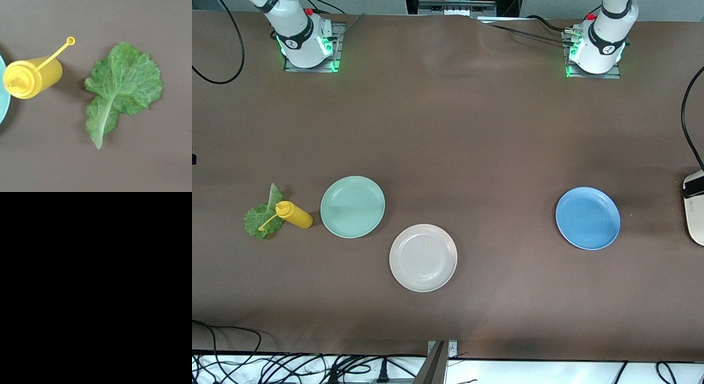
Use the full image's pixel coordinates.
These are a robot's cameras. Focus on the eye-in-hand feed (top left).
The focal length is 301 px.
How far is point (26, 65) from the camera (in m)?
0.355
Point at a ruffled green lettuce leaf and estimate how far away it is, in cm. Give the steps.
Pixel: (121, 88)
Opposite edges: (87, 114), (152, 60)
Span in pixels = sqrt((152 - 87)^2 + (114 - 60)^2) = 85 px
Real span ≈ 14.0 cm
Depth = focal length * real span / span in pixels = 301 * 14.0 / 85 = 49.6 cm
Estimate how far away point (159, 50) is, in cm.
49.3
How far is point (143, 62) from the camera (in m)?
0.486
